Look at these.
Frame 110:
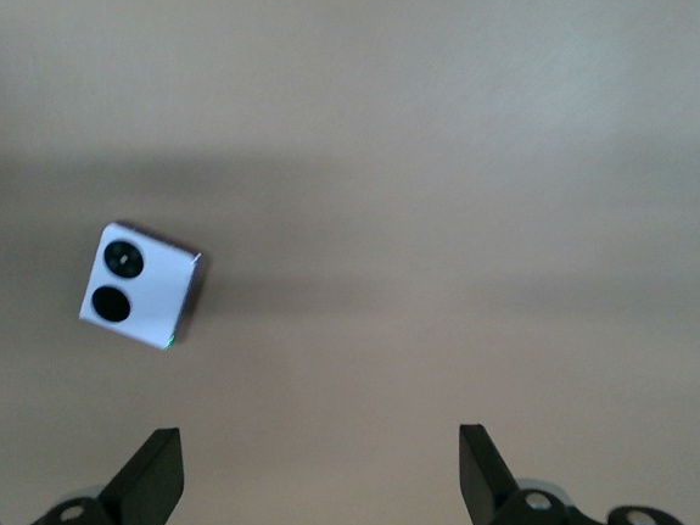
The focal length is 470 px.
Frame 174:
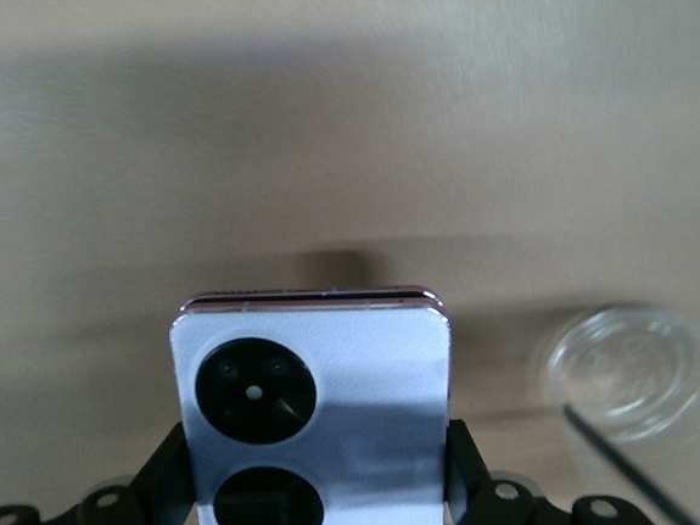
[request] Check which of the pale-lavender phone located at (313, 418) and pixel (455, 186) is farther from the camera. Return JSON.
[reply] {"value": "pixel (455, 186)"}
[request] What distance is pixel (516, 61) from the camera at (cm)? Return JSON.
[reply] {"value_cm": 14.7}
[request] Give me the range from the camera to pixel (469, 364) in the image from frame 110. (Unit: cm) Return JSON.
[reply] {"value_cm": 39.3}
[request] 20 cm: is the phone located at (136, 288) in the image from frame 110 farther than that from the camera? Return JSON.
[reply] {"value": true}
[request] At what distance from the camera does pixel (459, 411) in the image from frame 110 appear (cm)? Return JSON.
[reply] {"value_cm": 40.5}
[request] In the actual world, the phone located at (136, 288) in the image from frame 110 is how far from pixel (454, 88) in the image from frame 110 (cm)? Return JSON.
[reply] {"value_cm": 28.1}
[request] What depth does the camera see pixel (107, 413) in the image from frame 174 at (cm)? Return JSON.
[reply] {"value_cm": 19.6}
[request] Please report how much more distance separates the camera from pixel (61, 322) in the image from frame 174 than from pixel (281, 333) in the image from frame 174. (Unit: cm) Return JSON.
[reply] {"value_cm": 5.4}
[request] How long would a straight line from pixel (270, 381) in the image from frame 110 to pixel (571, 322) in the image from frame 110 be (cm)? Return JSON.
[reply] {"value_cm": 25.4}
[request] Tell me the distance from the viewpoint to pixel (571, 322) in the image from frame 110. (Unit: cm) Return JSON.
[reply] {"value_cm": 38.0}
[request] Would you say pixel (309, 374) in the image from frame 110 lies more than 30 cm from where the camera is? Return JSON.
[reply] {"value": true}
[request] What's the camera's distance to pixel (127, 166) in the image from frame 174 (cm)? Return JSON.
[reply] {"value_cm": 15.9}
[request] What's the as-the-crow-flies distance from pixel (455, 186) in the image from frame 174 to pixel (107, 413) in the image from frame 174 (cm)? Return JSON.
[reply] {"value_cm": 16.8}
